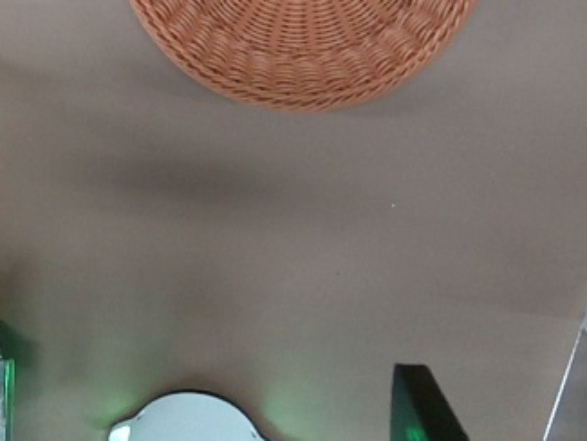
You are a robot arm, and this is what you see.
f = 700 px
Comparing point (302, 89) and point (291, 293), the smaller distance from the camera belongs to point (302, 89).
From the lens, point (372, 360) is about 74.4 cm away.
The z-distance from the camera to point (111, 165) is 65.8 cm.
